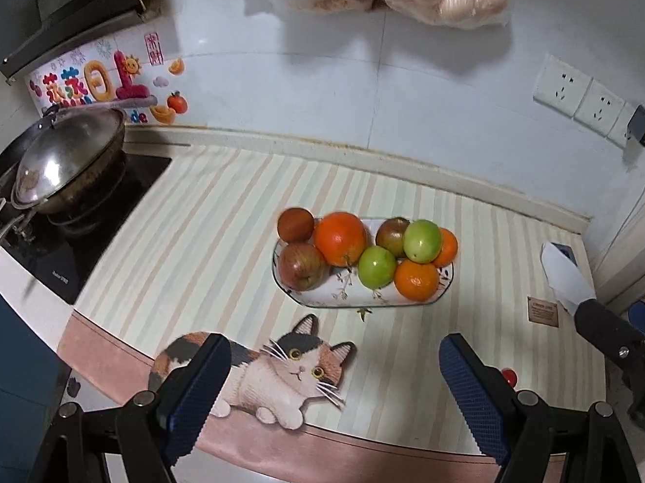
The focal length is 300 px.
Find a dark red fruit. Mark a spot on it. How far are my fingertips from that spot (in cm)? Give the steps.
Where the fingertips would meet: at (333, 331), depth ≈ 13.1 cm
Dark red fruit: at (296, 224), depth ≈ 41.7 cm
Forward = object depth − fingertip depth = 41.7 − 13.1 = 28.6 cm
Right of the fingertips ≈ -5.3 cm
Down from the fingertips ≈ -7.5 cm
Distance = √(forward² + right² + down²) = √(28.6² + (-5.3)² + (-7.5)²) = 30.0 cm
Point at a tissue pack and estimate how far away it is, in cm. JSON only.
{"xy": [566, 274], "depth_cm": 43.5}
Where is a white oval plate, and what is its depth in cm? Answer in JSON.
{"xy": [326, 299], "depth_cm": 41.6}
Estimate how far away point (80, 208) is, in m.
0.429
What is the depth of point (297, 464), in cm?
29.9
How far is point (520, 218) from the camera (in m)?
0.545
